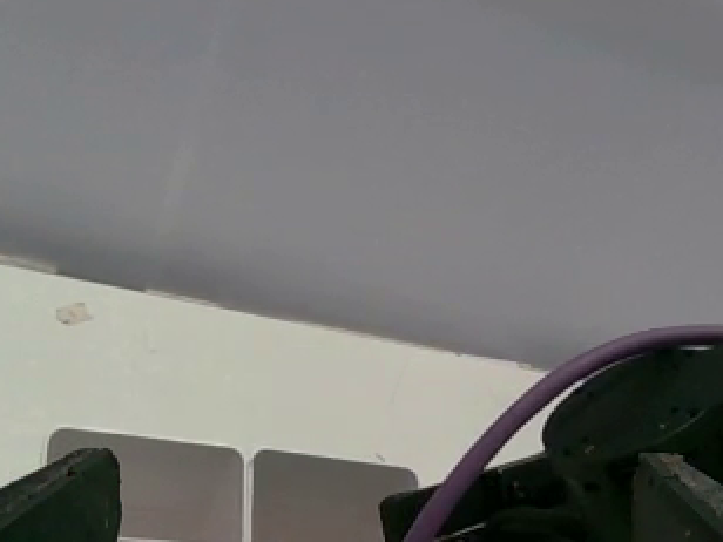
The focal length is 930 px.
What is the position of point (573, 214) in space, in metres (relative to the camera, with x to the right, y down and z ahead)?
(0.202, -0.052, 0.877)

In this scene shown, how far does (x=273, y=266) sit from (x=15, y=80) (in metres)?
0.26

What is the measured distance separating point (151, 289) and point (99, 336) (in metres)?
0.13

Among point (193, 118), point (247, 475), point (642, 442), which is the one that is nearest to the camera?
point (642, 442)

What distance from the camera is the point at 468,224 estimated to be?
2.831 ft

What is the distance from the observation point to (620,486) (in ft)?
0.80

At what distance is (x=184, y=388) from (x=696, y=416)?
523mm

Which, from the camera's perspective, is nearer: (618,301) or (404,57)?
(404,57)

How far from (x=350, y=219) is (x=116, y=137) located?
0.21 m

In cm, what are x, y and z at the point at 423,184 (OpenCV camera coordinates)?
(5.6, -7.6, 83.2)

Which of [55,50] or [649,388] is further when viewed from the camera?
[55,50]

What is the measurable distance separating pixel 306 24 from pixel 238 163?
129 mm

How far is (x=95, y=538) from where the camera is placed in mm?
138

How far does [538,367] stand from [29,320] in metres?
0.52

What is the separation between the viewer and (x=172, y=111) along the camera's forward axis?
76.0 cm

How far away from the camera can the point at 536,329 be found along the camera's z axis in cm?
94.6

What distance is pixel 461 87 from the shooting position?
0.79 m

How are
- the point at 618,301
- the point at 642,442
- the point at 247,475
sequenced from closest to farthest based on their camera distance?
the point at 642,442, the point at 247,475, the point at 618,301

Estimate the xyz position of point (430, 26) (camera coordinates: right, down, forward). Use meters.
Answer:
(0.056, -0.193, 0.757)

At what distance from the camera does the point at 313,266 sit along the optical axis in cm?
85.9

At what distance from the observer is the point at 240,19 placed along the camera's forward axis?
73.0 cm

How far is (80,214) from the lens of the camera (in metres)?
0.79

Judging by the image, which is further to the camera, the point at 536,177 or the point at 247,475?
the point at 536,177
